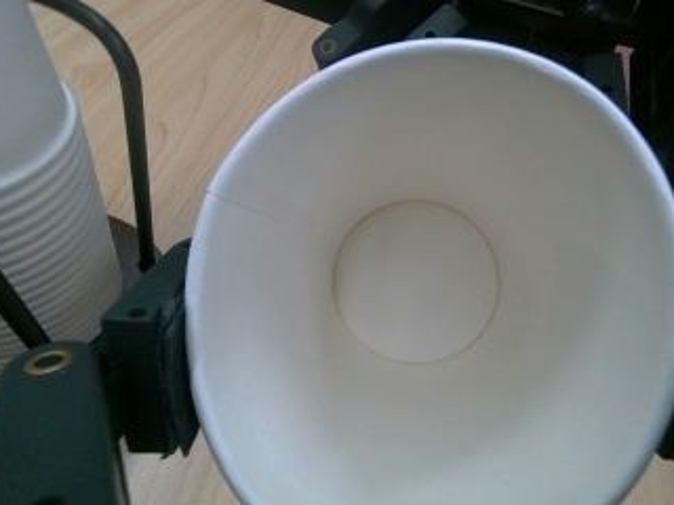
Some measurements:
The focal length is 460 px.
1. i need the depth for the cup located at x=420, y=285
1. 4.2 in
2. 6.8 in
1. 4.2 in
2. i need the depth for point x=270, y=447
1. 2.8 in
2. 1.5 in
1. 2.8 in
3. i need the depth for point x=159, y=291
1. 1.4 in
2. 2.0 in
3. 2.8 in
3. 2.8 in
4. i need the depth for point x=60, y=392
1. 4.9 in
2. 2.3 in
2. 2.3 in
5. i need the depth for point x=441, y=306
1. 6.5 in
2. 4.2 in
2. 4.2 in
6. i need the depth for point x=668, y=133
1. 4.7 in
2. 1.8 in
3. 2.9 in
1. 4.7 in
